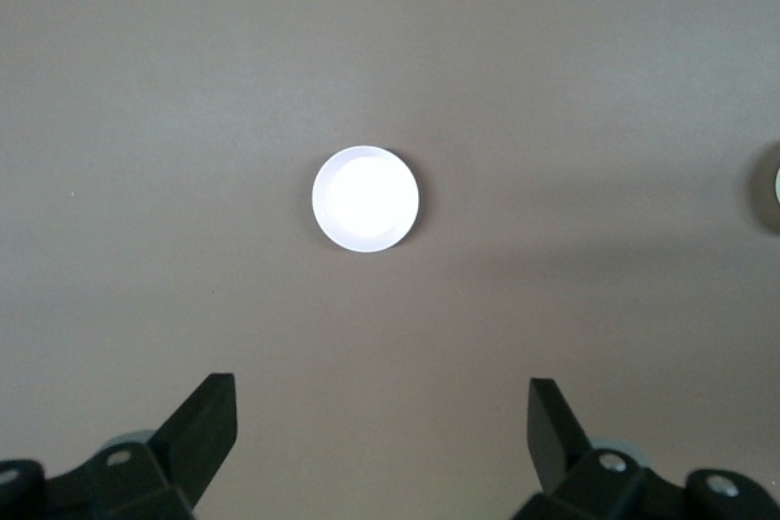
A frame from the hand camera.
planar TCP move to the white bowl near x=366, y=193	left 0.047 metres; up 0.055 metres
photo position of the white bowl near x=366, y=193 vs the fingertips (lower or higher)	higher
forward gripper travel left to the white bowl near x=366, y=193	0.431 metres
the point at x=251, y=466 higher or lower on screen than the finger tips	lower
